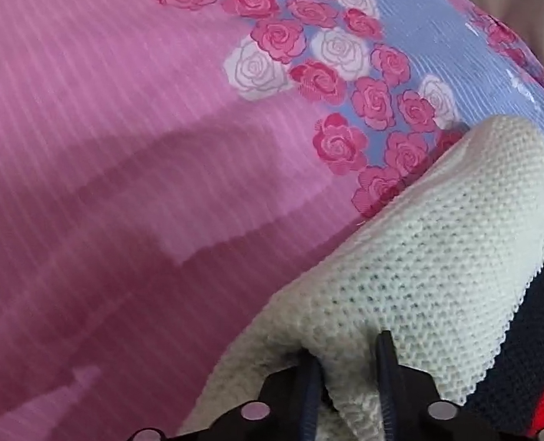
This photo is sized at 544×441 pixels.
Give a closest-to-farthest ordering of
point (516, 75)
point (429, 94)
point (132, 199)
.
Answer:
1. point (132, 199)
2. point (429, 94)
3. point (516, 75)

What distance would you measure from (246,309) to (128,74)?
0.366ft

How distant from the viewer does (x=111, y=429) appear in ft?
0.319

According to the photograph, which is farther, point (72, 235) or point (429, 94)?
point (429, 94)

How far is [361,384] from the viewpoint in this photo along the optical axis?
10.5 centimetres

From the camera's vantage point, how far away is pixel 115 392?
10.3 centimetres

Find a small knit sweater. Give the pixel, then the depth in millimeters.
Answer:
(427, 272), 127 millimeters

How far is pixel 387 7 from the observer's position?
22.9 centimetres

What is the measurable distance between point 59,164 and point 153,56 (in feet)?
0.215

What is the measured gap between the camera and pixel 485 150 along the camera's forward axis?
171 millimetres

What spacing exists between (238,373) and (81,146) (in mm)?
101

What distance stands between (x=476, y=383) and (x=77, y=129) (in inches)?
7.61

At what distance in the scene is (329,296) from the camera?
0.369 ft

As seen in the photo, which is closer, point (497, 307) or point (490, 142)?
point (497, 307)

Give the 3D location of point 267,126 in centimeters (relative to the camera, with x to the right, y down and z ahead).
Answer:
(-0.3, -4.2, 15.8)

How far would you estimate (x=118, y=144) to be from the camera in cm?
13.2

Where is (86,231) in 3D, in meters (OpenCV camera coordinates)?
(-0.066, 0.003, 0.116)

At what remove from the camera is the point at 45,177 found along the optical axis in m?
0.117
